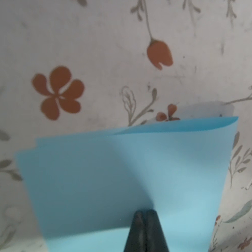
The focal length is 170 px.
what's the in-plane offset to the paper at (128, 170) from the tool tip's line
=> 8 millimeters left and 34 millimeters up.
